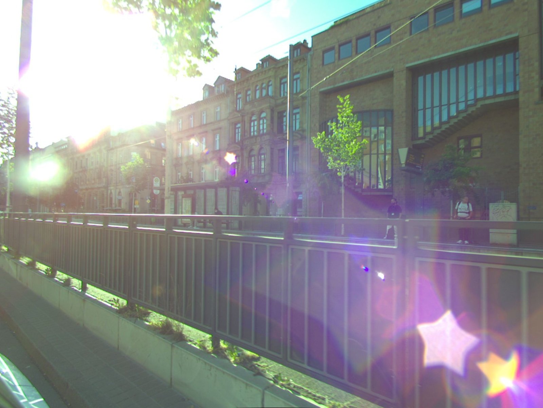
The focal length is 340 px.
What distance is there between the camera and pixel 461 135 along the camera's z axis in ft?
88.9

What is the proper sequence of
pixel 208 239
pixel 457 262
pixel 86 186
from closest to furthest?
1. pixel 457 262
2. pixel 208 239
3. pixel 86 186

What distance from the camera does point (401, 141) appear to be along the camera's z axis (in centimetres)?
2682

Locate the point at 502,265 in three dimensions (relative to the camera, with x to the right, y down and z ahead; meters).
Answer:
(5.52, 1.43, 7.99)

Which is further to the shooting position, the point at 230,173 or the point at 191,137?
the point at 191,137

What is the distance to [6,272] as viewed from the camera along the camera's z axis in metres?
7.48

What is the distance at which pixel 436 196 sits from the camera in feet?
85.0

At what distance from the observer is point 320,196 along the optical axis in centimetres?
3246

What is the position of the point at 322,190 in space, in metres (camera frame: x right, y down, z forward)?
(4.29, -1.10, 28.17)

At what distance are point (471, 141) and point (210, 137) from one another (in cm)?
2990

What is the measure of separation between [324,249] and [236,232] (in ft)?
20.9

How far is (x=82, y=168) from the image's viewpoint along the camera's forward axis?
75731 millimetres

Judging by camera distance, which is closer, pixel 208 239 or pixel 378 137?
pixel 208 239

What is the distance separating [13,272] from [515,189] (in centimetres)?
2915

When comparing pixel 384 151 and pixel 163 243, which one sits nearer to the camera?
pixel 163 243

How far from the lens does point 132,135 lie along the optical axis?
6205 centimetres

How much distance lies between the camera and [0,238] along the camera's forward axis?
9.30 metres

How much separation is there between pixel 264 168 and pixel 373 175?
457 inches

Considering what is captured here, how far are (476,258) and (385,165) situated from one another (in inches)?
731

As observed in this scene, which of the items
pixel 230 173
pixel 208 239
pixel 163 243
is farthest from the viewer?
pixel 230 173

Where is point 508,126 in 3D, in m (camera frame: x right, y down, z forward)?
(17.68, -5.60, 24.92)

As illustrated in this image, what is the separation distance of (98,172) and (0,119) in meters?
62.1

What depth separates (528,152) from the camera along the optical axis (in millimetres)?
21194
